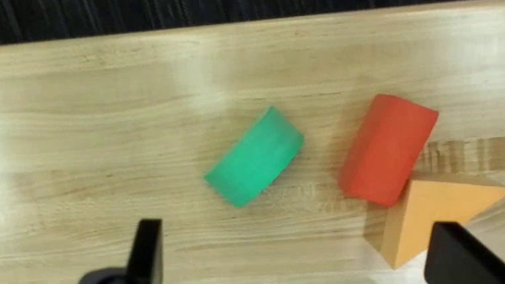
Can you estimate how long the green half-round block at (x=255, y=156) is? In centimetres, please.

A ruler laid along the green half-round block at (x=255, y=156) would read about 7.7 cm.

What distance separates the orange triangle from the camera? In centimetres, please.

The image puts the orange triangle at a depth of 35.7 cm.

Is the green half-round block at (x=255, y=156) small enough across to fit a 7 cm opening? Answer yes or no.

yes

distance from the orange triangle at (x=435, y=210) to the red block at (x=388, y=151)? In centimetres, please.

The real-world distance between the orange triangle and the red block at (x=388, y=151) is approximately 5.8 cm.

